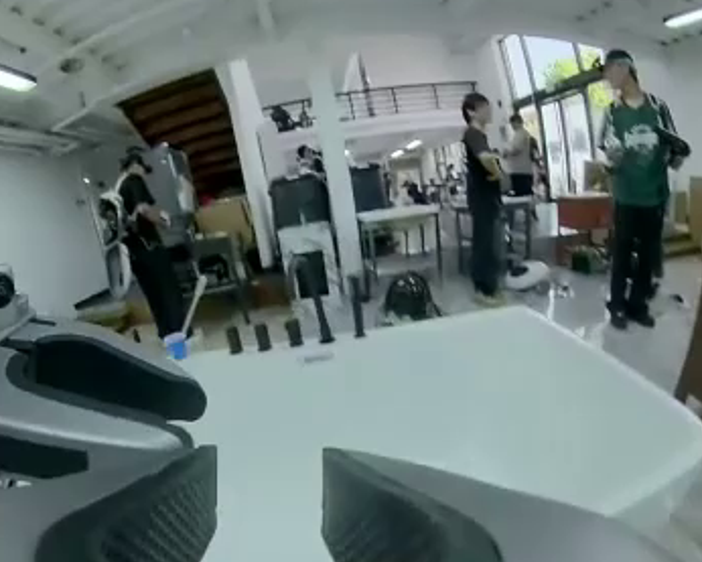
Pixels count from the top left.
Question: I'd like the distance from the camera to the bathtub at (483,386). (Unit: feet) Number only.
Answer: 3.2

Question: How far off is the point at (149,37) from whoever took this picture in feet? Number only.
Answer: 6.7

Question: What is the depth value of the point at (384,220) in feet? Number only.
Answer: 9.6

